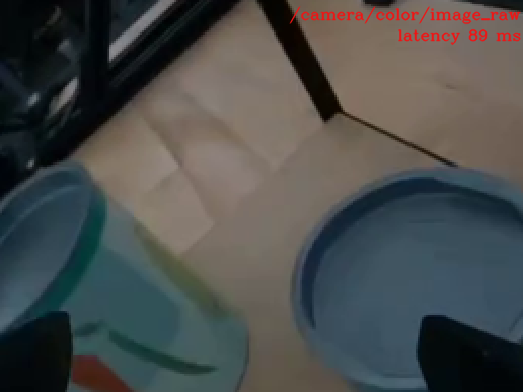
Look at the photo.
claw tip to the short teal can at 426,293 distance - 6 centimeters
